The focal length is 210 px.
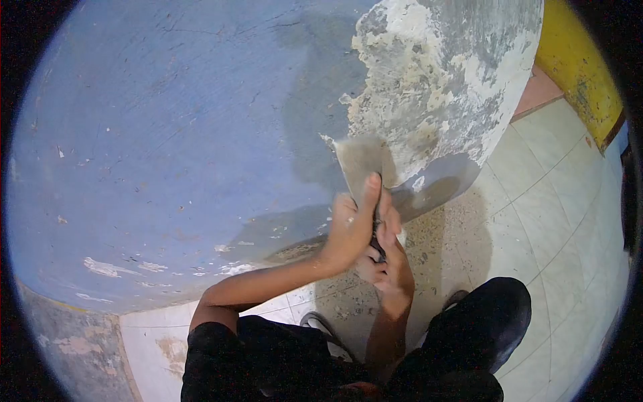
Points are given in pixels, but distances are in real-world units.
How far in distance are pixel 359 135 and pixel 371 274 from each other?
0.632ft

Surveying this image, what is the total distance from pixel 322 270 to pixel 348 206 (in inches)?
3.52

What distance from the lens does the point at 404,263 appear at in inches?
10.31

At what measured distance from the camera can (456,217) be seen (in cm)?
60.9

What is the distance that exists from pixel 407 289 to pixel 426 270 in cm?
37.1

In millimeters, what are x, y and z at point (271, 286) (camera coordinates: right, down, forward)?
(-75, 119, 280)

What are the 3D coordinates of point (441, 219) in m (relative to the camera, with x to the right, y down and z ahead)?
(0.405, 0.049, 0.623)

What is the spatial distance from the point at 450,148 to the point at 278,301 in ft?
2.377

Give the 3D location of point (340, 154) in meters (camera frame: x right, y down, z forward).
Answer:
(0.020, -0.056, 0.226)

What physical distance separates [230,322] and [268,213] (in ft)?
0.678

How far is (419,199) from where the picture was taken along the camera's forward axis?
1.599 ft

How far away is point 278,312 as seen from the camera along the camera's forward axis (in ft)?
2.215

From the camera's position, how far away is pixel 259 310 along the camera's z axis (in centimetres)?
70.2

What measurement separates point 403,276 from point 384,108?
0.221 metres

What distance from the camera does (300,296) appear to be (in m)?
0.682

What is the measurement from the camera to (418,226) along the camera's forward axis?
2.104 feet

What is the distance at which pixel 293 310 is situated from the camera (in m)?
0.669

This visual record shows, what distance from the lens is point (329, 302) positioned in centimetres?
64.3
